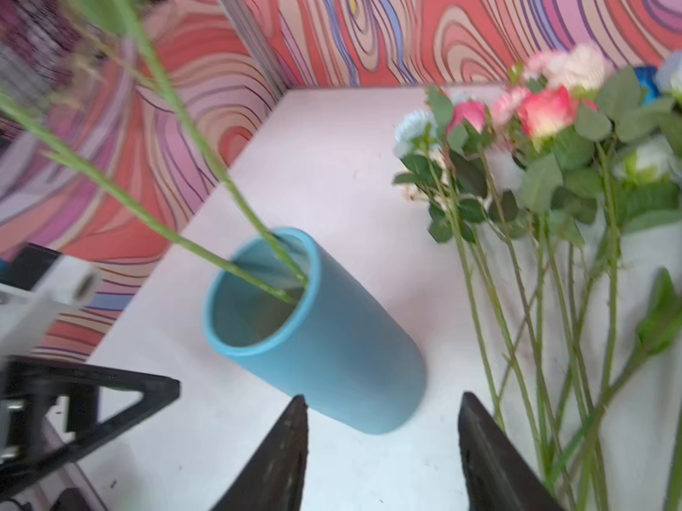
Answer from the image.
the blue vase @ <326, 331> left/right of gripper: Left.
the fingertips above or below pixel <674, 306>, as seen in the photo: Below.
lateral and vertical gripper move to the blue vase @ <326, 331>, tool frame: Left: 3.0 centimetres and down: 2.9 centimetres.
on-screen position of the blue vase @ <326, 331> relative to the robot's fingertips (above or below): Above.
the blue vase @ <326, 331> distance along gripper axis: 6.3 centimetres.
